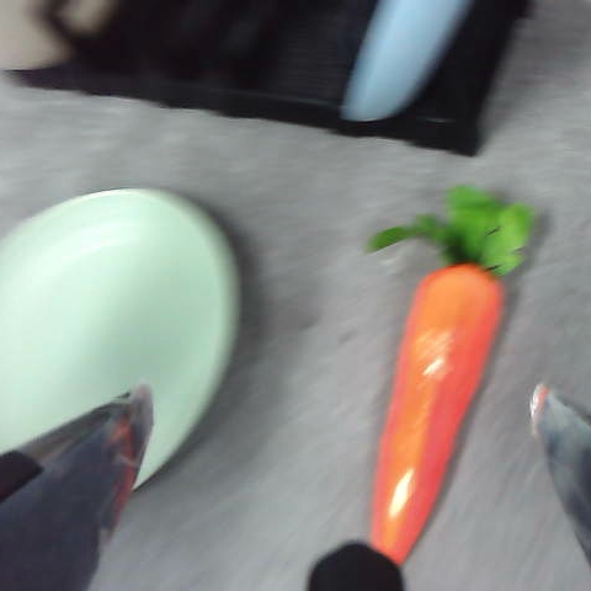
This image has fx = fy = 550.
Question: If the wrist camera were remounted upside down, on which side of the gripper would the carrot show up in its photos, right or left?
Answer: left

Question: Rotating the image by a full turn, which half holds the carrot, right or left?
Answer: right

